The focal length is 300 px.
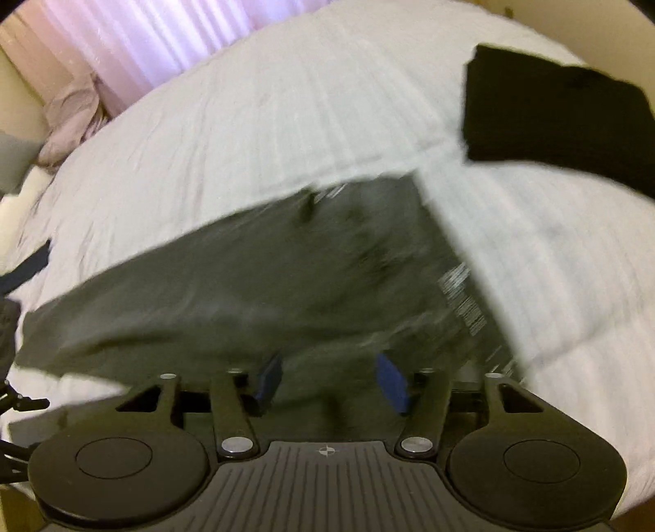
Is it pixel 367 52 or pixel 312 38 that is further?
pixel 312 38

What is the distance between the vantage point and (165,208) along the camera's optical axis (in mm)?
430

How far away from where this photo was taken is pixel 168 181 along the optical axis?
18.46 inches

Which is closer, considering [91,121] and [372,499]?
[372,499]

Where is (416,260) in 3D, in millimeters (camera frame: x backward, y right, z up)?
(-236, 74, 16)

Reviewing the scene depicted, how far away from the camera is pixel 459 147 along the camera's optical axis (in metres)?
0.283

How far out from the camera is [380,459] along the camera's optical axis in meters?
0.054

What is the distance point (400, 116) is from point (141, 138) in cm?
69.3

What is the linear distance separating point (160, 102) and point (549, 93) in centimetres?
102.9

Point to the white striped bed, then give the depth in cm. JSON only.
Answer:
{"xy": [287, 123], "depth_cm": 41.9}

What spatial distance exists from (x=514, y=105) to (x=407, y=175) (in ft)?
0.538

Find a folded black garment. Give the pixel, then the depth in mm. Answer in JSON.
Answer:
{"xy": [553, 119], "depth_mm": 227}

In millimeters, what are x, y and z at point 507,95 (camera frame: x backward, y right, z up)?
(-260, 215, 217)

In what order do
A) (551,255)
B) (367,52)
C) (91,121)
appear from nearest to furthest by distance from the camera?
(551,255)
(367,52)
(91,121)

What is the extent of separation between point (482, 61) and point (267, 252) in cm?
37.9

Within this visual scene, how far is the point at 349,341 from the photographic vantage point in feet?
0.727

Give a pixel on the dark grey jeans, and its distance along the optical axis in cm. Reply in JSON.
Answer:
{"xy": [254, 287], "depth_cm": 27.7}

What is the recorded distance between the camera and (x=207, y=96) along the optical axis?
61.3cm

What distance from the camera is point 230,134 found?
1.530ft

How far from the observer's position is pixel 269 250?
0.972 ft
